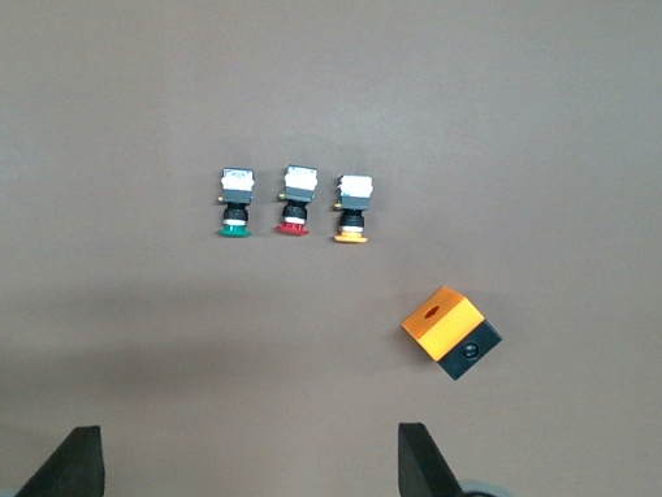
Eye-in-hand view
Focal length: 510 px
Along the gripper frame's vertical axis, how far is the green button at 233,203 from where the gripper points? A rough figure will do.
In the wrist view, the vertical jog that puts the tool tip in line with the green button at 233,203 is 65mm up.
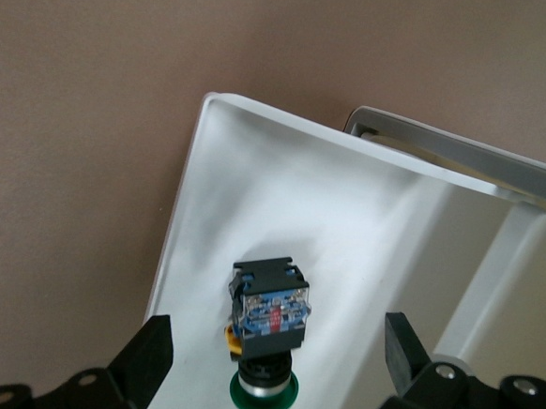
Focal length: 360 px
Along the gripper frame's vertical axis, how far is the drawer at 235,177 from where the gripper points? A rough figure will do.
In the wrist view, the vertical jog that puts the tool tip in line with the drawer at 235,177 is 63mm up.
